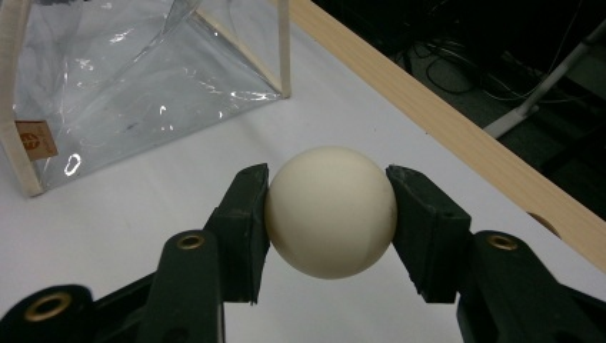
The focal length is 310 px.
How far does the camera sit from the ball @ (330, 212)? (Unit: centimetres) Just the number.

6.9

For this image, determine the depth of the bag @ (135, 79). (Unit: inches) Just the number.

13.0

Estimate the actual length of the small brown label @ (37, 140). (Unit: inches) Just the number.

1.2

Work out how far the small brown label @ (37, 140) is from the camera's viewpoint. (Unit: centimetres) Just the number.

22.8

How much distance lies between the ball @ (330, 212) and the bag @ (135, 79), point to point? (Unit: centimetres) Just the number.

33.8

